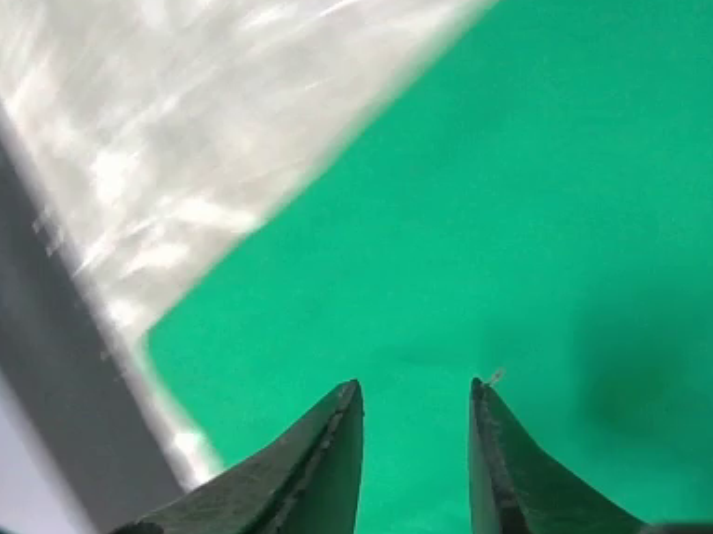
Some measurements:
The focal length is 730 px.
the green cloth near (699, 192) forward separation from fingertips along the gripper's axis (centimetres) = 5.2
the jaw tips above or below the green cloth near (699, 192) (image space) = below
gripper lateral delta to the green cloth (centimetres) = 6.7 right
